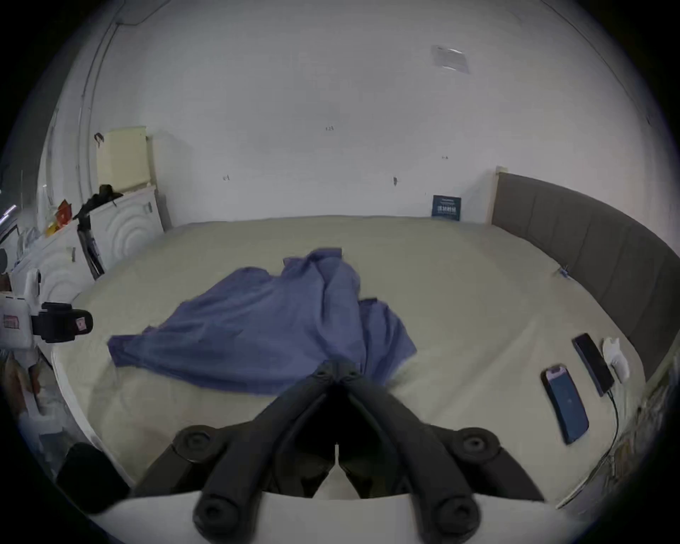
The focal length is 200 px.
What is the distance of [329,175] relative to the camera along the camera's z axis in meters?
0.982

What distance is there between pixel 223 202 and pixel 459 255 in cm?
128.8

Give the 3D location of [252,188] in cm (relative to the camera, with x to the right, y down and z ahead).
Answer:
(-51.2, -48.9, 103.7)

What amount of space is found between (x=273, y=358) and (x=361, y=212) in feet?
3.134

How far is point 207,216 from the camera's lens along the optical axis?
3.721ft

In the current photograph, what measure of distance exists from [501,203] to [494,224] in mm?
131

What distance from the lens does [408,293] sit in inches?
16.08

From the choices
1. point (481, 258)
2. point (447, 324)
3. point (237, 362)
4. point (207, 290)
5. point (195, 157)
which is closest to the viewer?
point (237, 362)

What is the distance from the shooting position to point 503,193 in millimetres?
772

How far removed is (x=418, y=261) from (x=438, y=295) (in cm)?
15.7

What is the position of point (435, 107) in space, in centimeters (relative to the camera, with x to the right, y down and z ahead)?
(49.6, -86.0, 73.8)

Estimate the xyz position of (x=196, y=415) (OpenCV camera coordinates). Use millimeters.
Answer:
(-195, 193, 179)

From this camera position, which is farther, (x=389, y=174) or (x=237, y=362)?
(x=389, y=174)

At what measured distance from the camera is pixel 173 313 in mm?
335

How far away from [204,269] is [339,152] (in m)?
0.833

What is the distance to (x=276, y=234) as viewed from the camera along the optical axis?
76.3 cm

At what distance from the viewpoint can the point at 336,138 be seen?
88.4cm

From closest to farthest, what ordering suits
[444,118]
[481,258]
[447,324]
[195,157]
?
[447,324], [481,258], [444,118], [195,157]

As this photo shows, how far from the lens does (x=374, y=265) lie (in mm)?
519

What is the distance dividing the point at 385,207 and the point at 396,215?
76 millimetres

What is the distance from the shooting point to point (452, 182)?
3.057ft

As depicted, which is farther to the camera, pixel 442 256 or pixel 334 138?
pixel 334 138

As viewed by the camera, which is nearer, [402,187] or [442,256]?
[442,256]
